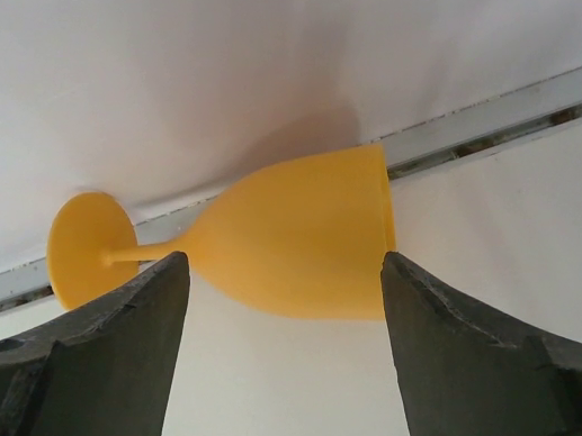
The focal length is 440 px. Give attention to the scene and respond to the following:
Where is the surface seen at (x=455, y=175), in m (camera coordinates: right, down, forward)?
(0.096, -0.025, 0.255)

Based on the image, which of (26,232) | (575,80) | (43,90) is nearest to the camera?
(43,90)

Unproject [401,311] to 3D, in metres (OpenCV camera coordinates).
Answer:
(0.031, 0.027, 0.125)

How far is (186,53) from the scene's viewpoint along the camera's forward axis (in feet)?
0.552

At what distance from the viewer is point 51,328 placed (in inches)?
3.32

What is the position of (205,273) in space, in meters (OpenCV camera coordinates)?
(-0.042, 0.027, 0.216)

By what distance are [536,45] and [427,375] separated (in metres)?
0.203

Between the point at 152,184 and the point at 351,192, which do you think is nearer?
the point at 351,192

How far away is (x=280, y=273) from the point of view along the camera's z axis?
0.610ft

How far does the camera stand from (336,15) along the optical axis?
17.0 cm

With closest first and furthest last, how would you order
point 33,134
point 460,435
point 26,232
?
1. point 460,435
2. point 33,134
3. point 26,232

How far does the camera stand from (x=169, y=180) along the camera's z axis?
0.267m

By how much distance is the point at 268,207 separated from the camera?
0.191 meters

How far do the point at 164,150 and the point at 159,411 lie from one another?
149 mm

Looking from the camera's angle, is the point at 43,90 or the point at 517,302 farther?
the point at 517,302

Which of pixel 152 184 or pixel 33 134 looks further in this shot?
pixel 152 184

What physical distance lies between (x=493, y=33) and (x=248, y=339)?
0.210 meters

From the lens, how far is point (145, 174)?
0.252 meters

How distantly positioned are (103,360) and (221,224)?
0.414ft

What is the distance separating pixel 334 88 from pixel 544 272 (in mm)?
146

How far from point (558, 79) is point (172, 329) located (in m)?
0.259

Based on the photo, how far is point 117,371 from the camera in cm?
8.7

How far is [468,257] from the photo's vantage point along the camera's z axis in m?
0.242
